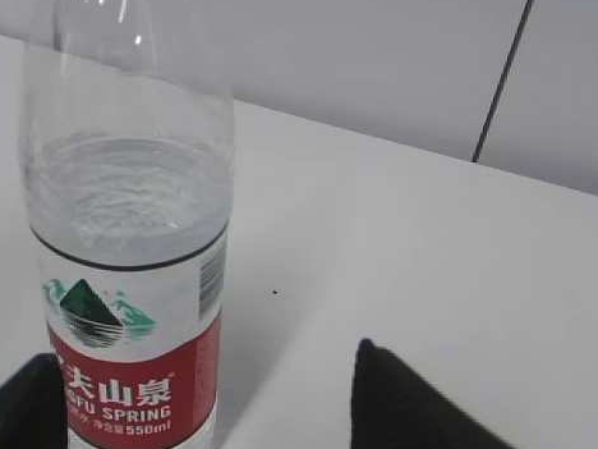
The estimated depth of the bottle located at (130, 266) from the camera is 173 millimeters.
To line the gripper up with the bottle located at (130, 266), it needs to move 21 millimeters left.
